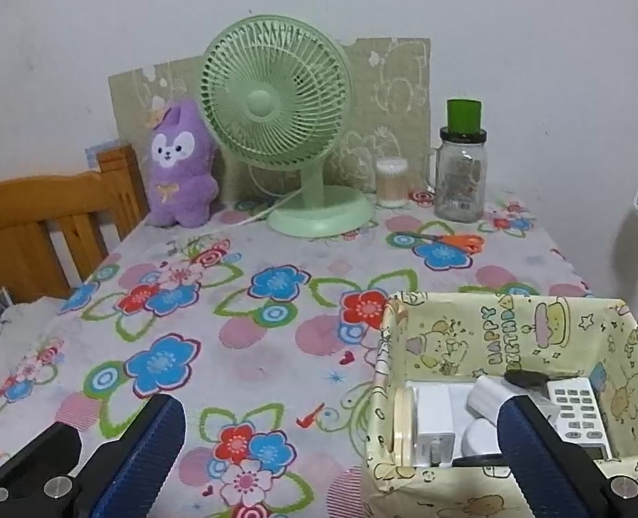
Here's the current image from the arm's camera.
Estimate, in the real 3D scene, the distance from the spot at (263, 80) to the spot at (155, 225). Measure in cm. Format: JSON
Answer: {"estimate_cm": 37.0}
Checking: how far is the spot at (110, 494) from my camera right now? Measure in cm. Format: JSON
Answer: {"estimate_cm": 6.6}
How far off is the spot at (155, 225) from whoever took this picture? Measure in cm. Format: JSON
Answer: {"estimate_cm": 72.0}
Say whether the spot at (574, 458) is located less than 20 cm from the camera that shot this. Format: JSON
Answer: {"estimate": true}
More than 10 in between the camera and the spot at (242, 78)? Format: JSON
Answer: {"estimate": true}
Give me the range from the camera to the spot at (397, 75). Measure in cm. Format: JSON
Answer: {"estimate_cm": 65.5}
